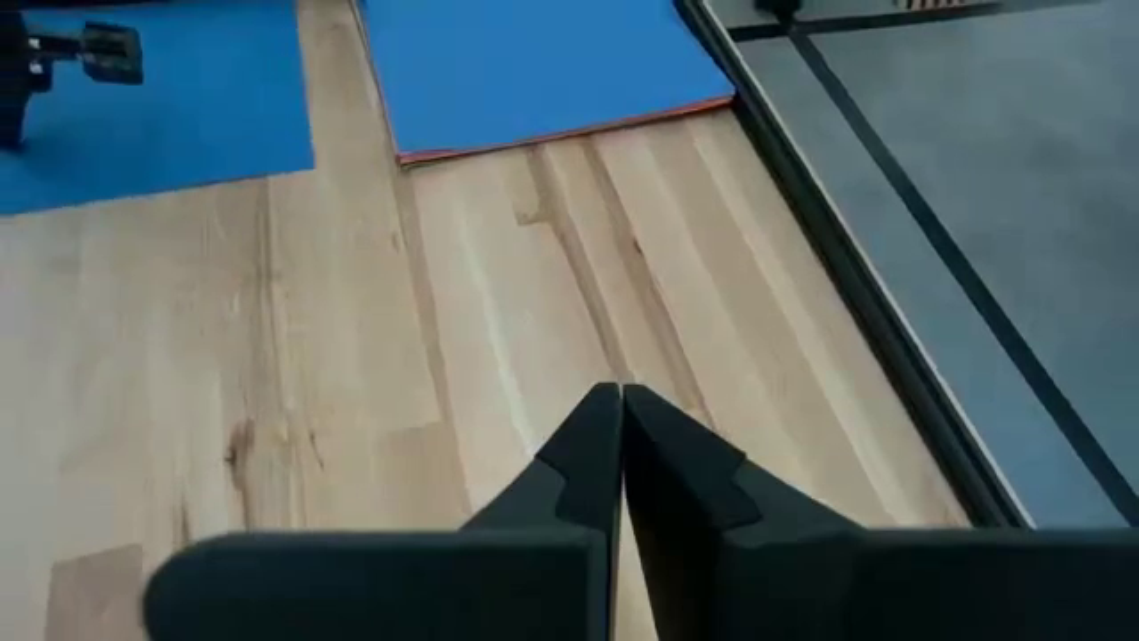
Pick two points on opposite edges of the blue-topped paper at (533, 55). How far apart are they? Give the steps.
Real size: about 30.3 cm
Endpoints: (379, 82), (687, 29)
Size in pixels = sqrt((687 - 379)^2 + (82 - 29)^2) = 313 px
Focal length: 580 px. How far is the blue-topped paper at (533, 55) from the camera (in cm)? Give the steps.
Depth = focal length * real size / size in pixels = 580 * 30.3 / 313 = 56.1 cm
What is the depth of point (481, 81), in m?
0.519
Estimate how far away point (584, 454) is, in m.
0.075
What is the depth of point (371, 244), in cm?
43.4
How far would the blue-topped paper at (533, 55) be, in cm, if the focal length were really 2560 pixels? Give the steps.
Depth = focal length * real size / size in pixels = 2560 * 30.3 / 313 = 247.8 cm
